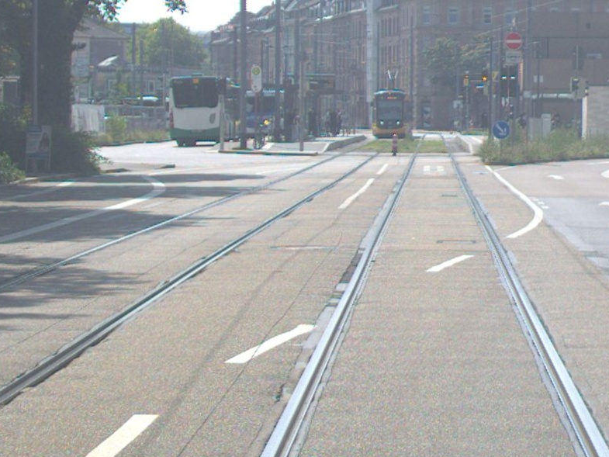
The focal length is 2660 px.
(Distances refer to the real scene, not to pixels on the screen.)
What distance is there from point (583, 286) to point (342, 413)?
10167 mm

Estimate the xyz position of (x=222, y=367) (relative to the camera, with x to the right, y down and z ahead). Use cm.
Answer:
(-49, 83, 1605)

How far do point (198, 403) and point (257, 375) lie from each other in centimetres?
155

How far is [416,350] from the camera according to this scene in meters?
17.2

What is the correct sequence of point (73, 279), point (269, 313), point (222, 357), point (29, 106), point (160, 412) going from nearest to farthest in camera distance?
point (160, 412) < point (222, 357) < point (269, 313) < point (73, 279) < point (29, 106)

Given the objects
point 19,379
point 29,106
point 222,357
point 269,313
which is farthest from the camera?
point 29,106

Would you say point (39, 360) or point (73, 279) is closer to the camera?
point (39, 360)

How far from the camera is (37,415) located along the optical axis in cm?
1359

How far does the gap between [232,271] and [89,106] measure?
161ft

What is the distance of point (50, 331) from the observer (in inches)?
735

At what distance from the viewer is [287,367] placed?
16.1 meters

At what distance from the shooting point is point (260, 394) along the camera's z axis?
14.6m

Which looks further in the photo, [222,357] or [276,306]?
[276,306]

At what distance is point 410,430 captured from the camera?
42.3ft

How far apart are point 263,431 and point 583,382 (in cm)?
306

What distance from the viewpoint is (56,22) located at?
7440 centimetres

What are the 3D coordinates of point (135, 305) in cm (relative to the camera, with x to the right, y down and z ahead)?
(-133, 60, 2101)

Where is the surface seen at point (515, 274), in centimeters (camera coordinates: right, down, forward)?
(200, 44, 2517)

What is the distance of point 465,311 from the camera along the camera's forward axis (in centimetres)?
2048

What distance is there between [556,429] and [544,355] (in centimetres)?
393

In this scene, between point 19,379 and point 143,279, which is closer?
point 19,379

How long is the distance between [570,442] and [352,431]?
3.80 ft

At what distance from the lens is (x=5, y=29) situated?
60.9 meters
